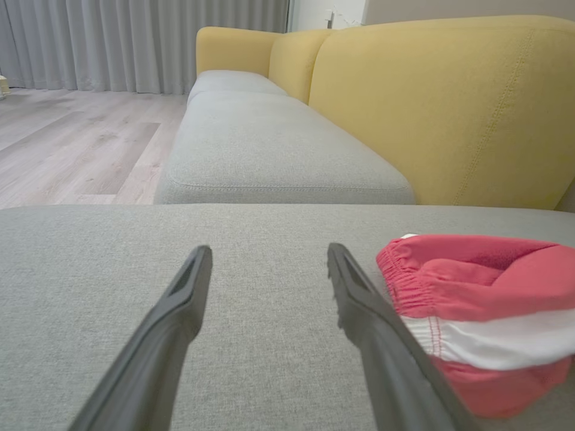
> What's the camera's distance to pixel (225, 45)? Roughly is fine.
2.5 m
> What's the camera depth reading for pixel (69, 64)? Roughly is fine.
3.0 m
> I need to know: is pixel (104, 310) nearer the camera than pixel (35, 85) is?
Yes
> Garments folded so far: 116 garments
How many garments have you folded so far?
I have folded 116 garments so far.
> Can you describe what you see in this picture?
My gripper is open over a grey sofa seat with a yellow backrest, and a crumpled red and white piece of fabric lies to the right.
> distance camera the yellow backrest located at (453, 108)
Roughly is fine.
0.6 m
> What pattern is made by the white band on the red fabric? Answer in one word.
Stripe
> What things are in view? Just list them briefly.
Sofa, red and white fabric item, curtain, wooden floor, gripper fingers.
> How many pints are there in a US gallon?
There are 8 pints in a US gallon.
